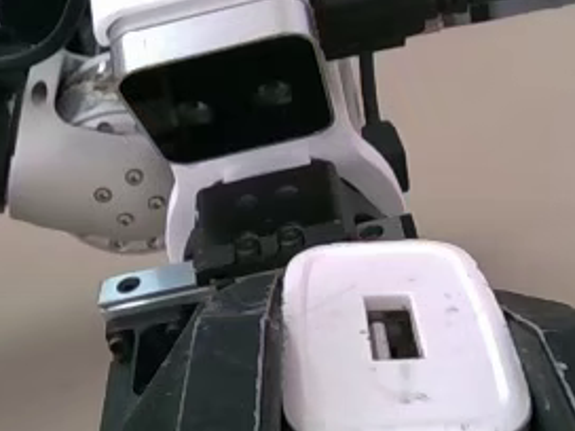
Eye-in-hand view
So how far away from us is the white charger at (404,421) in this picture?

2.7 inches

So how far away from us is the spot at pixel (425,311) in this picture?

3.1 inches

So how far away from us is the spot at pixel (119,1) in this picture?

6.7 inches

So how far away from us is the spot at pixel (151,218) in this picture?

10.5 inches

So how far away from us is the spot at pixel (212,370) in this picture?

2.8 inches

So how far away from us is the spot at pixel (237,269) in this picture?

7.7 inches

